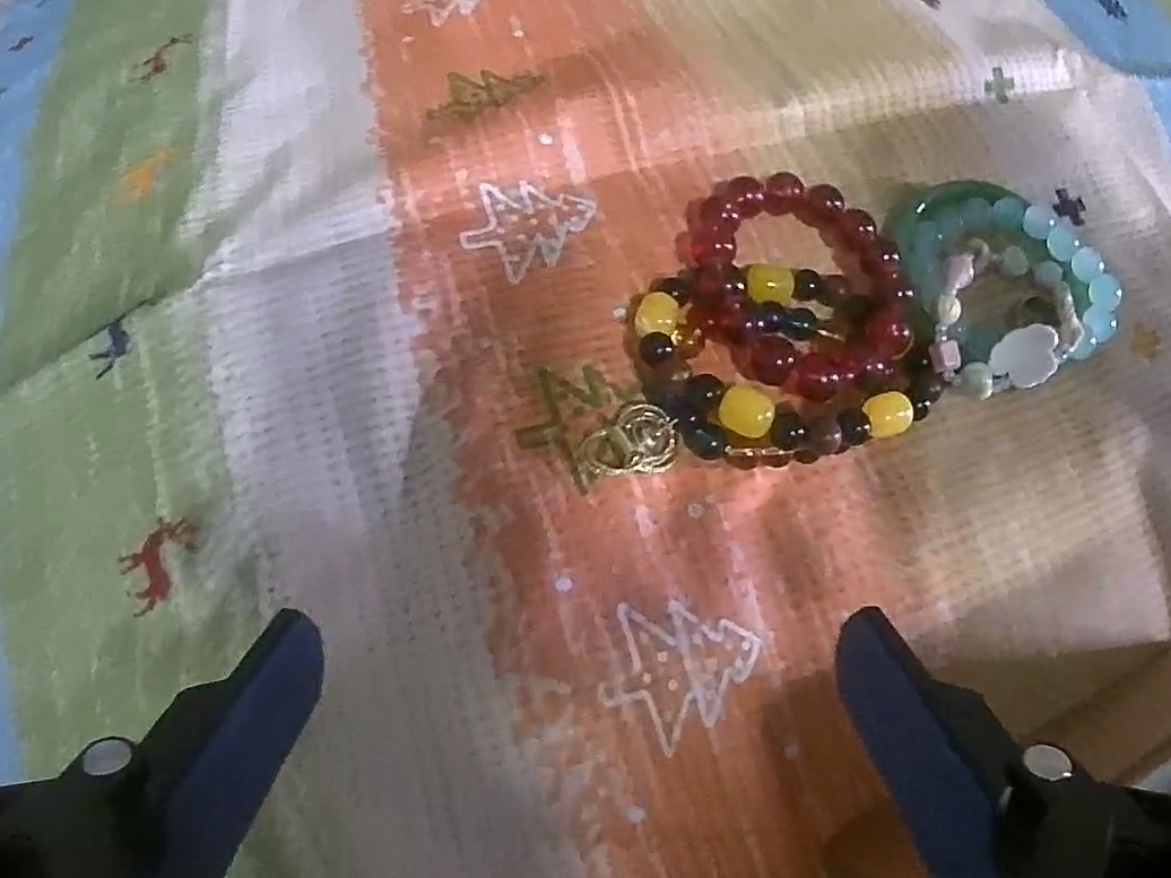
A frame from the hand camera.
Query: For my lab report, what is the width of the gold charm located at x=639, y=439 (m)?
Result: 0.026 m
Query: depth from camera for the gold charm located at x=639, y=439
[A] 0.184 m
[B] 0.093 m
[C] 0.367 m
Result: A
